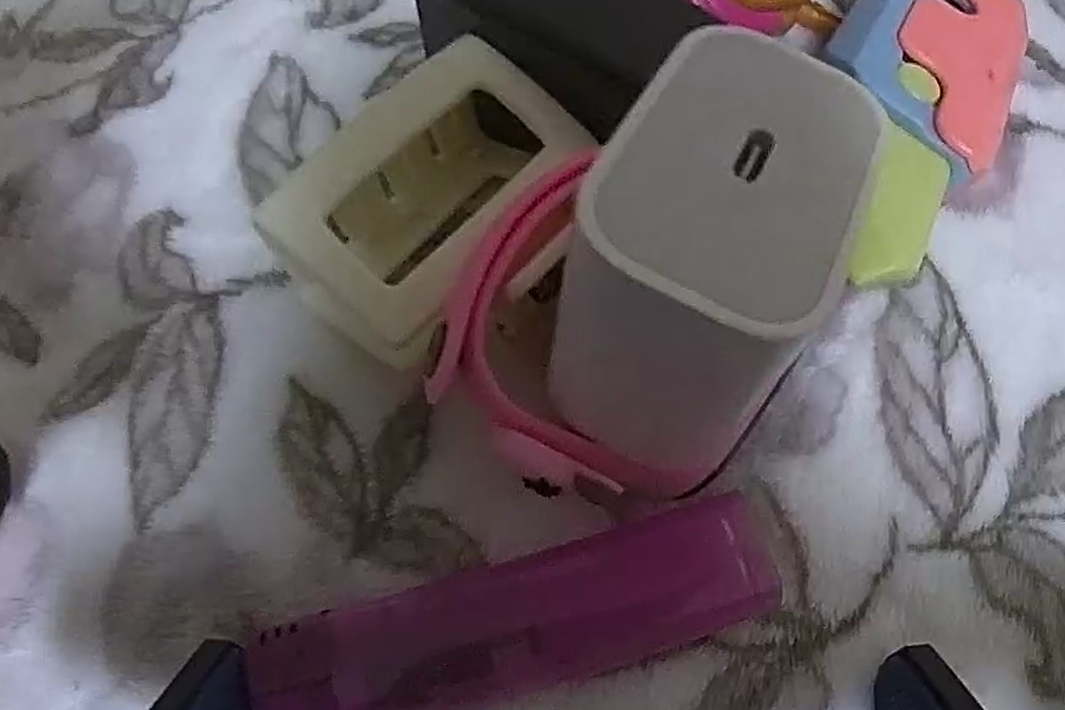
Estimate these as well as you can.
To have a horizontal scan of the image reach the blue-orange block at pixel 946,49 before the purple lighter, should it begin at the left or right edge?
right
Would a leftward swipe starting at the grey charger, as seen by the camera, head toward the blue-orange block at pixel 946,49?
no
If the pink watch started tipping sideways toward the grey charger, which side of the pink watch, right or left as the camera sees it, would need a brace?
right
